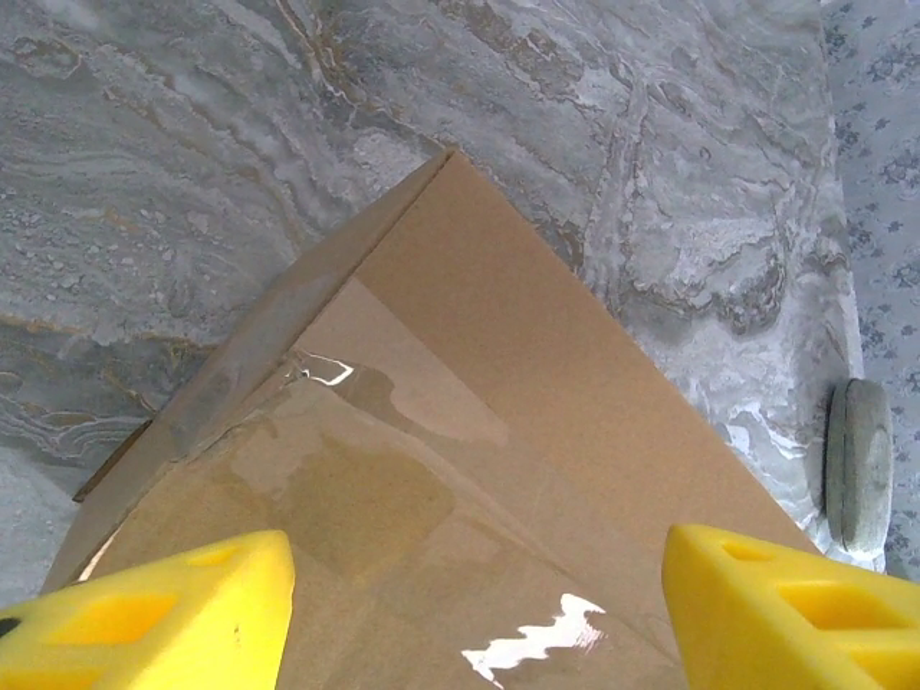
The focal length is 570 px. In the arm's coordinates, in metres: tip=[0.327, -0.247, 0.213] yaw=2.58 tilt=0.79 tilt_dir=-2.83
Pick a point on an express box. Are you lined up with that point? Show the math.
Express box: pixel (475, 431)
Spot straight below the gripper: (403, 531)
Offset right in the picture ≈ 0.017 m
Offset up in the picture ≈ 0.020 m
Picture right, in the arm's axes = (cos(yaw), sin(yaw)) = (cos(2.58), sin(2.58)) = (-0.846, 0.533)
Picture up, in the arm's axes = (-sin(yaw), cos(yaw)) = (-0.533, -0.846)
Move = offset right × picture right + offset up × picture up = 0.017 × (-0.846, 0.533) + 0.020 × (-0.533, -0.846) = (-0.025, -0.008) m
Goal = tip + move = (0.327, -0.247) + (-0.025, -0.008) = (0.302, -0.255) m
Distance to move = √((-0.025)² + (-0.008)²) = 0.026 m
Lined up (within 0.02 m)? 0.026 ≥ 0.02, so no
